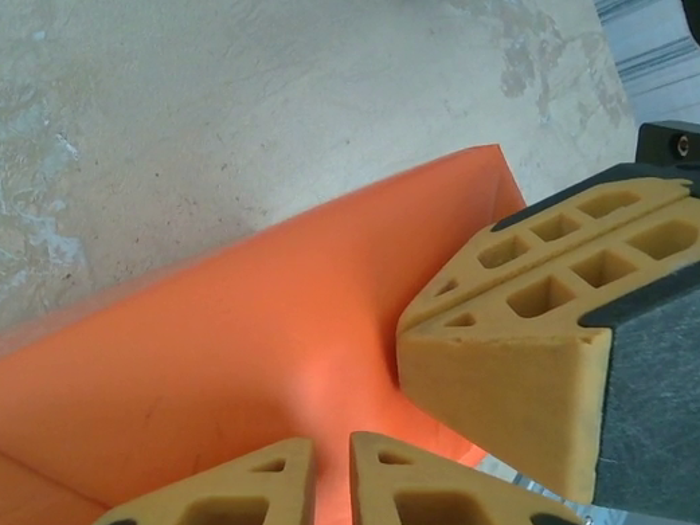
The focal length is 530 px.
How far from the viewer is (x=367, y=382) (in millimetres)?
106

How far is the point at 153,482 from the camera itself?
0.079 m

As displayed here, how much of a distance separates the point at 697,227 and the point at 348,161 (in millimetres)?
237

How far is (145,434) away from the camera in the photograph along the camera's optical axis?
78 mm

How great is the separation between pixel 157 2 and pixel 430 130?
19.4 cm

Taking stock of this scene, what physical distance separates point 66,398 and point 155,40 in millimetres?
218

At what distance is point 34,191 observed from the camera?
204mm

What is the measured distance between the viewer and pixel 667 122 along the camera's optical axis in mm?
144

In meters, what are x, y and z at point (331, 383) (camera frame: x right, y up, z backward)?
(-0.004, -0.023, -0.100)

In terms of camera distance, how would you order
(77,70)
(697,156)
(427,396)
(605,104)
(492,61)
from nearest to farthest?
(427,396), (697,156), (77,70), (492,61), (605,104)

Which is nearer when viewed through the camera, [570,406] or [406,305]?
[570,406]

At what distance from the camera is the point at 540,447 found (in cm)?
9.2

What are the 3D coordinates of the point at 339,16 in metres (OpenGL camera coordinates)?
(-0.007, 0.151, -0.321)

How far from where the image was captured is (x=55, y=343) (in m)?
0.073

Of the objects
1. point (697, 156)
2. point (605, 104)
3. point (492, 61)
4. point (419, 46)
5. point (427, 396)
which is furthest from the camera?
point (605, 104)

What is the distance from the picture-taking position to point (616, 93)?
22.32 inches

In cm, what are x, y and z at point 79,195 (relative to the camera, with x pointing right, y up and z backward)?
(-11.4, 2.8, -21.5)

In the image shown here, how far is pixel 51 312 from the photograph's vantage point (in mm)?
204

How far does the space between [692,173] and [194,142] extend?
207 mm

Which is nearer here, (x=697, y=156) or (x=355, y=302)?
(x=355, y=302)

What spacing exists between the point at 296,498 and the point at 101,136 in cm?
20.4

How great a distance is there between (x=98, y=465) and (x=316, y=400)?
3.8 centimetres
